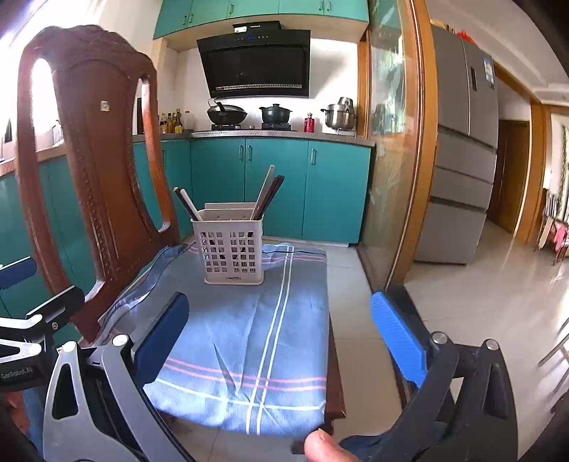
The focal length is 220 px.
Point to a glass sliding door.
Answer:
(395, 142)

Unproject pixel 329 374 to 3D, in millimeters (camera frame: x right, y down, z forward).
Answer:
(71, 210, 267)

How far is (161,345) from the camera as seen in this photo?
0.073m

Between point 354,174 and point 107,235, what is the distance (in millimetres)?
1399

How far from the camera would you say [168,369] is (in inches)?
9.88

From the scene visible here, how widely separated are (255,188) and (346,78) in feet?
4.330

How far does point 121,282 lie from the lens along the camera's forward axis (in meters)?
0.327

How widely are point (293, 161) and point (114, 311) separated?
1.311 meters

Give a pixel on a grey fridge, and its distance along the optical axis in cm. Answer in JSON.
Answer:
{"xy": [459, 160], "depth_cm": 107.9}

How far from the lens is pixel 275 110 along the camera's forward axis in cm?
146.1

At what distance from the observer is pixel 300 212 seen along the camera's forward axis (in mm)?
1525

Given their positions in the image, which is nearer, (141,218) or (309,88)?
(141,218)

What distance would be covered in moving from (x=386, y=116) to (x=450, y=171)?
0.593 meters

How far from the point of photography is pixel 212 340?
32.2cm

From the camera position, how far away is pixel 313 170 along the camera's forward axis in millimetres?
1402

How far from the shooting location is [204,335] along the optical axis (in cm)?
33.0

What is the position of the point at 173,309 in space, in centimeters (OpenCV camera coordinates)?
(-5.0, 3.6, 8.7)

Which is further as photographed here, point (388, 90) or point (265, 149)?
point (265, 149)

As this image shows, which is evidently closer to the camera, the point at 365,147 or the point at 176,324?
the point at 176,324
